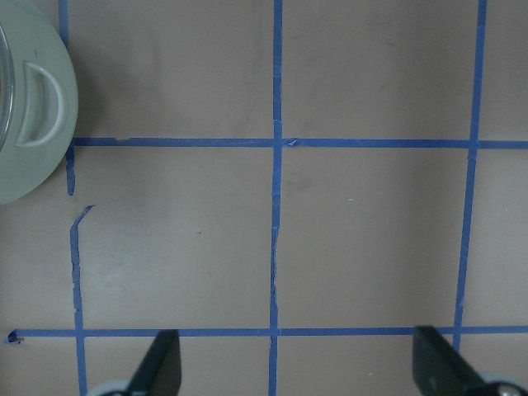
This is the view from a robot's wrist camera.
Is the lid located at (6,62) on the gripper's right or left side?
Left, I think.
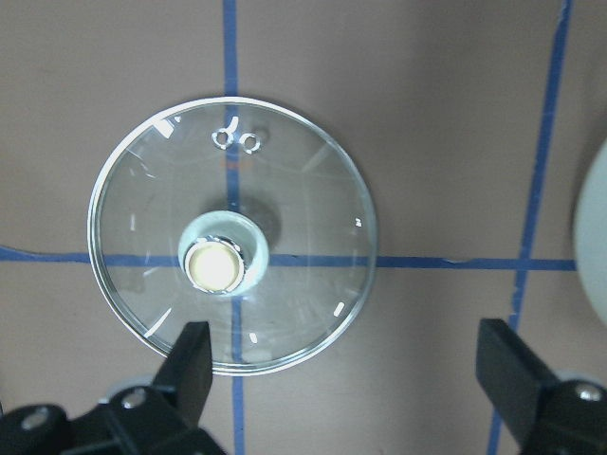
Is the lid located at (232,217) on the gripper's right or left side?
Left, I think.
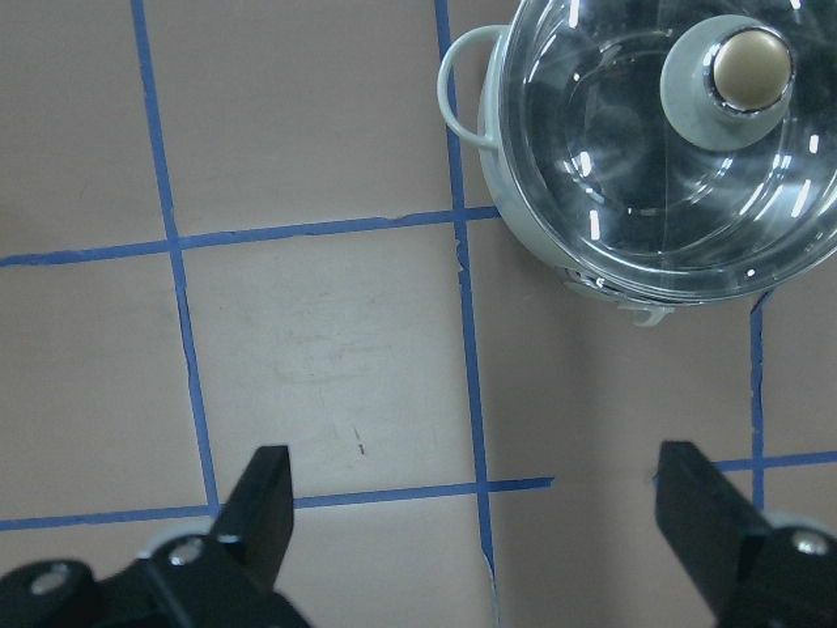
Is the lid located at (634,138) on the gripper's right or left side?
Right, I think.
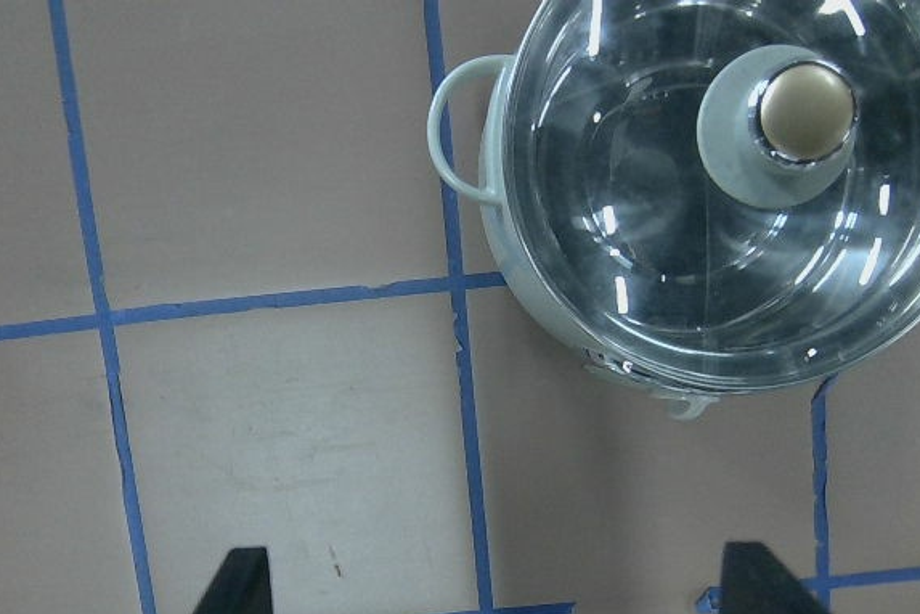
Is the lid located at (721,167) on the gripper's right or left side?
Right, I think.
